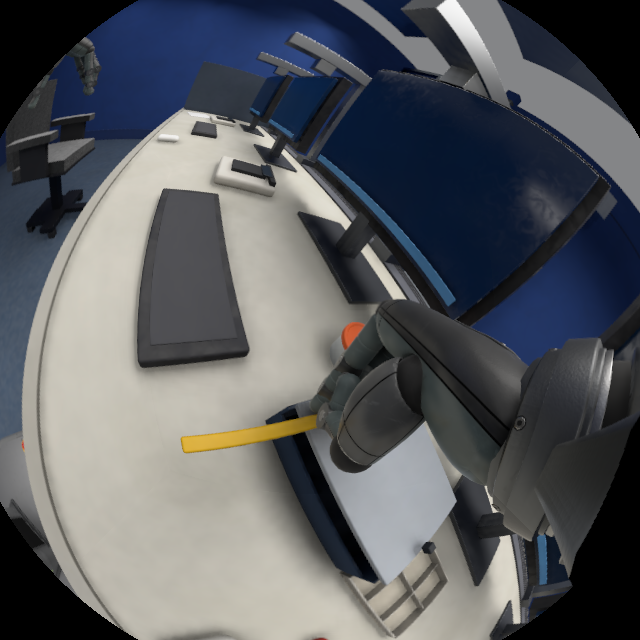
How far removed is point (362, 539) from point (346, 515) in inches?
1.34

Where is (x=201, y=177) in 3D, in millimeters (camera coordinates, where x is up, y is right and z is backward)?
(435, -362, -512)

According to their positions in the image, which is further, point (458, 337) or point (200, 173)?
point (200, 173)

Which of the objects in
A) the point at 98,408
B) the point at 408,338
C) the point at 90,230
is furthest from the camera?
the point at 90,230

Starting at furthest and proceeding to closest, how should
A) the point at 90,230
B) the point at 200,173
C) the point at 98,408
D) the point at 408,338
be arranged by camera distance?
the point at 200,173
the point at 90,230
the point at 98,408
the point at 408,338

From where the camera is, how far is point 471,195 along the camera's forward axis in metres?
0.288

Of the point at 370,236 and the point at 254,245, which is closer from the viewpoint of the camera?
the point at 254,245

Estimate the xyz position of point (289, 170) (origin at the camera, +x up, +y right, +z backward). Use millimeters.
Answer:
(746, -152, -927)

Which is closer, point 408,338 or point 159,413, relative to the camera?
point 408,338

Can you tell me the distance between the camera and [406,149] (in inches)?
14.60

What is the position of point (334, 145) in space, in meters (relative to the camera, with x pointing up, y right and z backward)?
(0.548, 0.046, -0.546)

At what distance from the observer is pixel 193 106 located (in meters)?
1.166

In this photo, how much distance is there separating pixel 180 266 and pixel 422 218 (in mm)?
444

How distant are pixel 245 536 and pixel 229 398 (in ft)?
0.576

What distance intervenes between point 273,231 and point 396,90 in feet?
1.773

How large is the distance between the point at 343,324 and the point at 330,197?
29.98 inches

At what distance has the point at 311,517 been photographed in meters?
0.189

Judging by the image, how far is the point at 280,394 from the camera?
29.0cm

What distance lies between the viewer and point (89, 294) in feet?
0.645

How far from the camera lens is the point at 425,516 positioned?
0.169 metres

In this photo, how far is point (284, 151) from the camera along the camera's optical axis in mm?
1207

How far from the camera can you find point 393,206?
1.394 ft

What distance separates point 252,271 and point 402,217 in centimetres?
32.6
